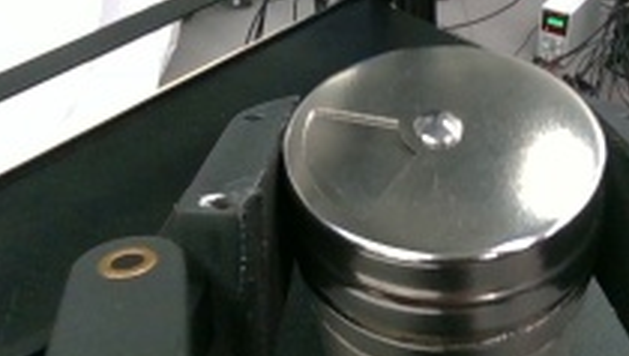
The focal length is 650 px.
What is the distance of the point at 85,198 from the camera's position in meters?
0.200

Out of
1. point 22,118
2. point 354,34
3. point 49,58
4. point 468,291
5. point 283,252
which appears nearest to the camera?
point 468,291

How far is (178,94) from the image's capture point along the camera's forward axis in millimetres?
231

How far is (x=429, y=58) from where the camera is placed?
0.273ft

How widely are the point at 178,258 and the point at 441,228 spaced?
0.093 ft

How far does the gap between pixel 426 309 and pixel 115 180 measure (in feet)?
0.505

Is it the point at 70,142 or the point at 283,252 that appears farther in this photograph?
the point at 70,142

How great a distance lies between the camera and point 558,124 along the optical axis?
2.98 inches

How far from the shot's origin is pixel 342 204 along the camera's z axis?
70 mm

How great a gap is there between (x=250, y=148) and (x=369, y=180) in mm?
20

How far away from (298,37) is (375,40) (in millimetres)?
30

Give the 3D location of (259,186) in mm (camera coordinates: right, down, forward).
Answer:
(-6, 1, 76)

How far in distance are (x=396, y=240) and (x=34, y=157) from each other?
0.175 meters

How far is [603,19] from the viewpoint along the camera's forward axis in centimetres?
153.5

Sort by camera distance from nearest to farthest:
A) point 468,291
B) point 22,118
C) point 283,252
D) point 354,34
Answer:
point 468,291, point 283,252, point 354,34, point 22,118

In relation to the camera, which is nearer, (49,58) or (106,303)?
(106,303)

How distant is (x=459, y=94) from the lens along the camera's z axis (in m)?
0.079

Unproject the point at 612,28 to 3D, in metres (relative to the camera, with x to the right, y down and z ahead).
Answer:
(0.703, -0.351, 1.446)

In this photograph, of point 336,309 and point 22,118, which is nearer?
point 336,309

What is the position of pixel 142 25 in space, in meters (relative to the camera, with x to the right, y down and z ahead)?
(-0.054, -0.049, 0.209)

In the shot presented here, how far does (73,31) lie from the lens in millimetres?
1623

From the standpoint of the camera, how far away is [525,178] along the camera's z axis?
0.229 feet

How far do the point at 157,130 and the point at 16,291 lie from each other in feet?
0.213
